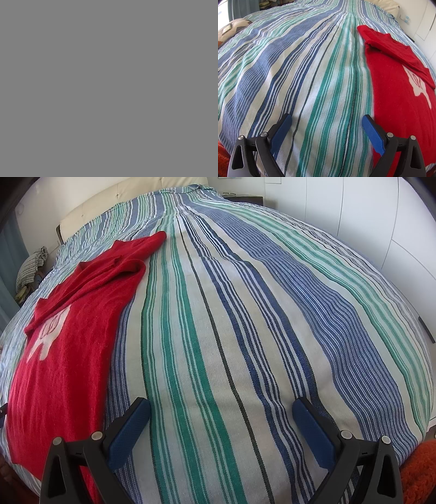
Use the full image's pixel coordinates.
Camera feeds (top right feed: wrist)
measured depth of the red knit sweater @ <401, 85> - 135 mm
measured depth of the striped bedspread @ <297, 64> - 135 mm
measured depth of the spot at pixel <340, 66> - 145 mm
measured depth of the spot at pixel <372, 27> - 342 mm
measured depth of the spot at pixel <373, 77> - 143 mm
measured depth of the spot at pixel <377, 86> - 132 mm
